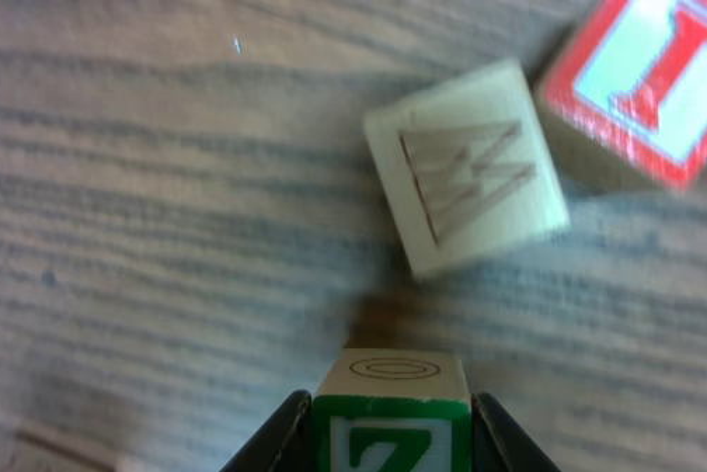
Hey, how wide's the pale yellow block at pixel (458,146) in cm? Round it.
3 cm
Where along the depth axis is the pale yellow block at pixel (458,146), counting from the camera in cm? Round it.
8 cm
